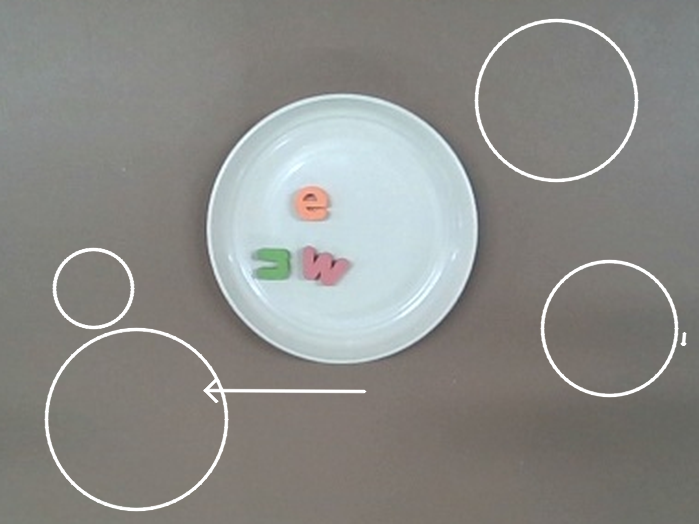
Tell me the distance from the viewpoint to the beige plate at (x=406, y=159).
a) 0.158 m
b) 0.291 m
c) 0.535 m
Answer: c)
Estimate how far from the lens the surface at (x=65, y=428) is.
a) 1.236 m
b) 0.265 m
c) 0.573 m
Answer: c)
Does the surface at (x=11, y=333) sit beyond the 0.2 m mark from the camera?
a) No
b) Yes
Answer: b)
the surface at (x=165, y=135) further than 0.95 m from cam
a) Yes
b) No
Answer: b)
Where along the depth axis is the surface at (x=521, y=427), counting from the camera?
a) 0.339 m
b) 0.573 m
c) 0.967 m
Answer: b)
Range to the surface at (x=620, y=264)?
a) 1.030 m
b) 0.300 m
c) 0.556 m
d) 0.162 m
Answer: c)
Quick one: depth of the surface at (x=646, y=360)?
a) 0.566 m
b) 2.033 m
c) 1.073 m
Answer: a)
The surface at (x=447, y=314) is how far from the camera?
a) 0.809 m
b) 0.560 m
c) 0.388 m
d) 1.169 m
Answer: b)
